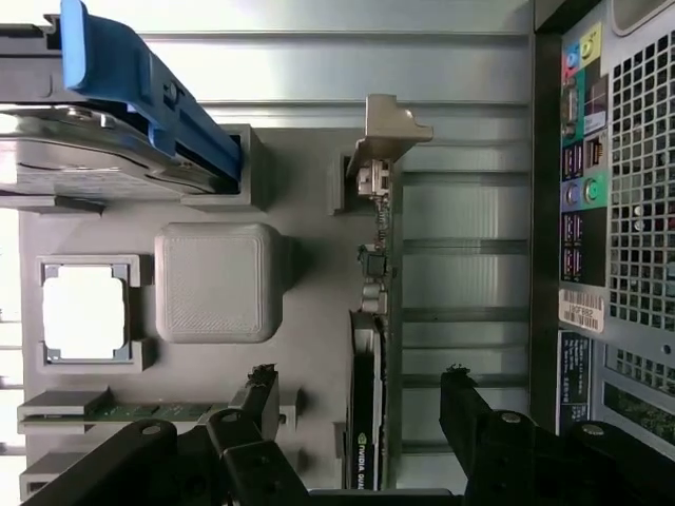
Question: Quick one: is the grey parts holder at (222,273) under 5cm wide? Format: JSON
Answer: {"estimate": true}

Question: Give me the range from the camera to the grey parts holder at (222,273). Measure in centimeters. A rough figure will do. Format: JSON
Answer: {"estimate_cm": 10}

